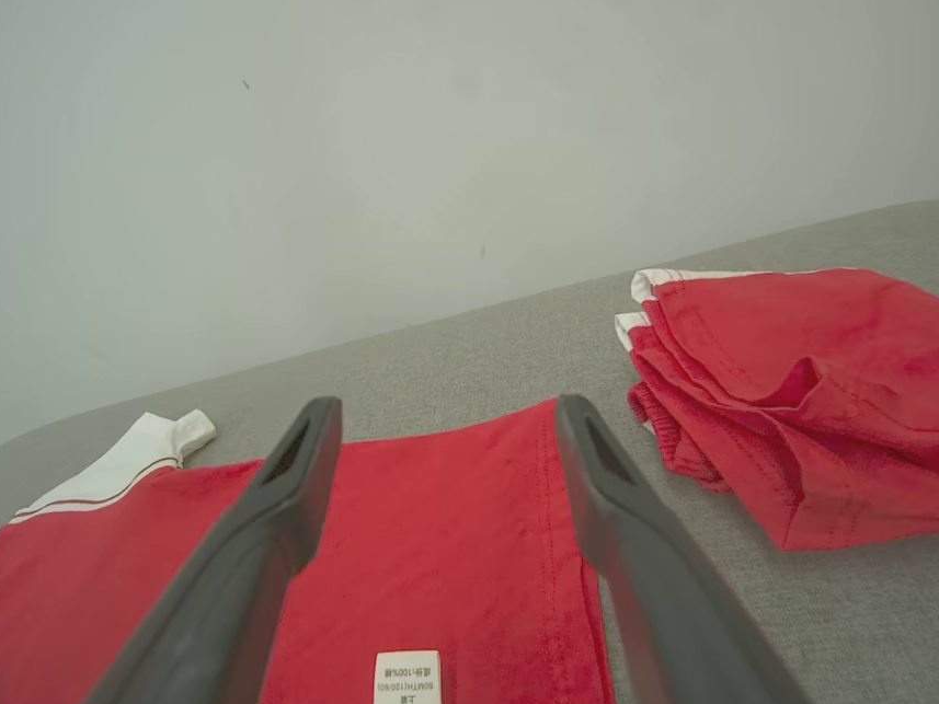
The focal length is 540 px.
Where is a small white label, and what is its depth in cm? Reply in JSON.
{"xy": [404, 671], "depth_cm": 19.5}
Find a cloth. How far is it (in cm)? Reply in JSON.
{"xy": [852, 403], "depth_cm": 18.5}
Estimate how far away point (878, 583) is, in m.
0.192
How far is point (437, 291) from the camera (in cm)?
66.0
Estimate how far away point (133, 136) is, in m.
0.590
